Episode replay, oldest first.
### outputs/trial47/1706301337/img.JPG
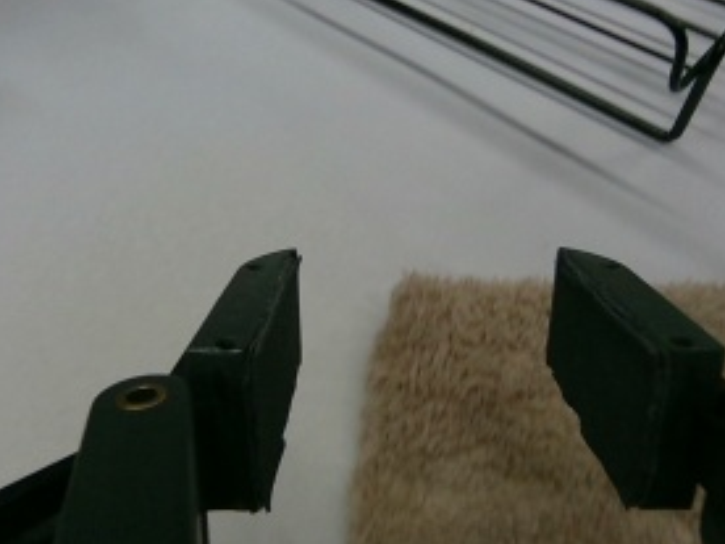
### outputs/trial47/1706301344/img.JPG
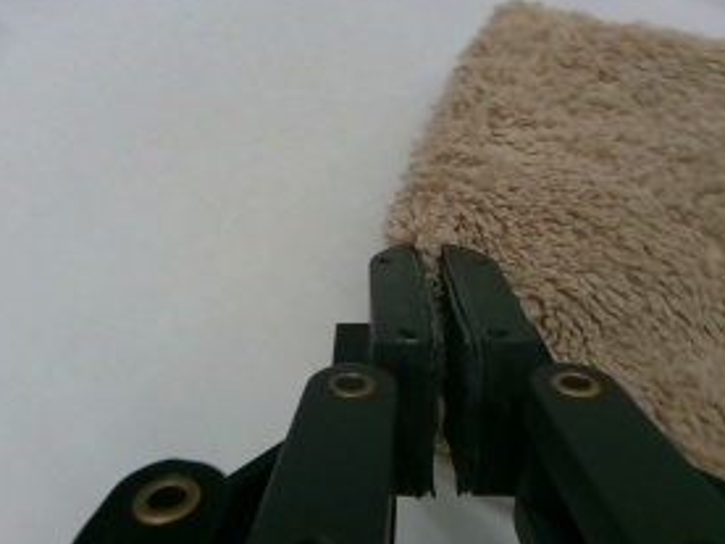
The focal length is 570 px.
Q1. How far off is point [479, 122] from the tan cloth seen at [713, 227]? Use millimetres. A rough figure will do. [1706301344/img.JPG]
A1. Approx. 68 mm.

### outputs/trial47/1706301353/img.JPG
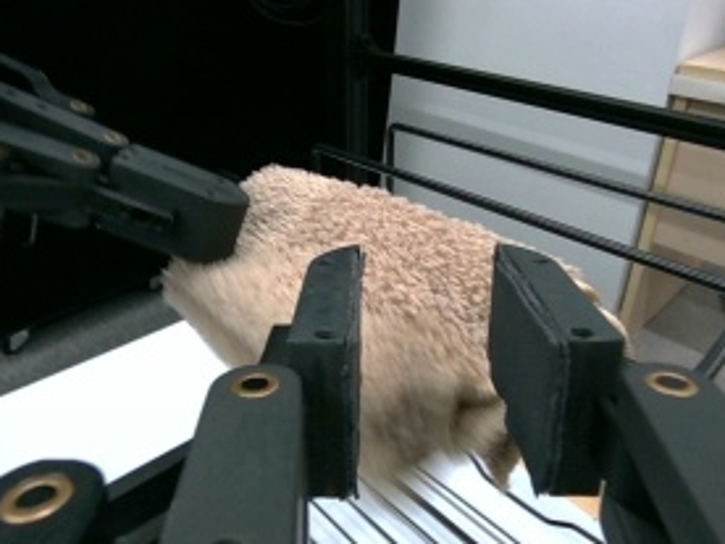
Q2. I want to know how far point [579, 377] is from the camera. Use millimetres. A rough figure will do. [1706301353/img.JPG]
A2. Approx. 71 mm.

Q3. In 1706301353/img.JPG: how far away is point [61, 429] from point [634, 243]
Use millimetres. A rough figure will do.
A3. Approx. 1290 mm.

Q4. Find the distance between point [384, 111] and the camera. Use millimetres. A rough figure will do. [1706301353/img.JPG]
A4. Approx. 1546 mm.

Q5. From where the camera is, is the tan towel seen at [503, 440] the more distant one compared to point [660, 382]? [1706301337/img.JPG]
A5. Yep.

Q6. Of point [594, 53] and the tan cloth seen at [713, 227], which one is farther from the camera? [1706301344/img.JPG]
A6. Point [594, 53].

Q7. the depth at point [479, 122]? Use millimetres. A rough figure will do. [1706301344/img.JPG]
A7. Approx. 163 mm.

